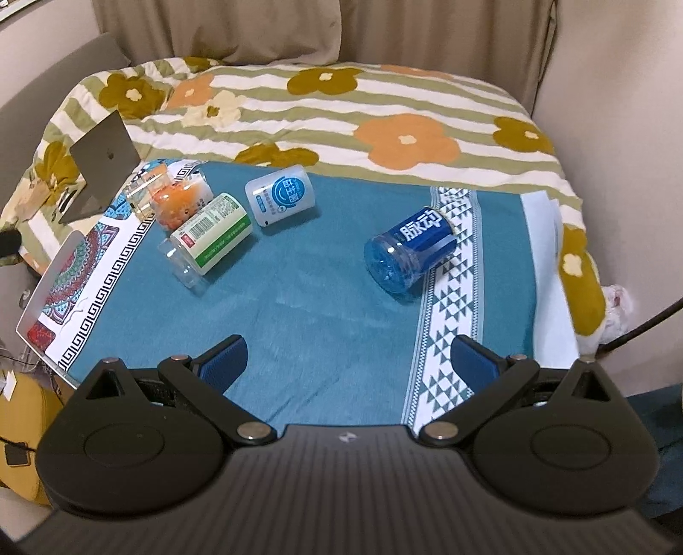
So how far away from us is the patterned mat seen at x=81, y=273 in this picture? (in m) The patterned mat seen at x=81, y=273 has a depth from the camera of 0.359 meters.
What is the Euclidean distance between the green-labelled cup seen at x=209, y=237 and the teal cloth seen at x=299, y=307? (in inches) The Euclidean distance from the green-labelled cup seen at x=209, y=237 to the teal cloth seen at x=299, y=307 measures 4.9 inches.
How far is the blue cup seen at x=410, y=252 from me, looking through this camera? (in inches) Looking through the camera, the blue cup seen at x=410, y=252 is about 11.9 inches away.
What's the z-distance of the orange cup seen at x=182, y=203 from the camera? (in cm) From the viewpoint of this photo, the orange cup seen at x=182, y=203 is 37.1 centimeters away.
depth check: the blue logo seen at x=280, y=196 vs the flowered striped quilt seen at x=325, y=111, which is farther Measured from the camera, the farther of the blue logo seen at x=280, y=196 and the flowered striped quilt seen at x=325, y=111 is the flowered striped quilt.
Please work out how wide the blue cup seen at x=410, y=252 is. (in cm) A grasp on the blue cup seen at x=410, y=252 requires a jaw opening of about 5.6 centimeters.
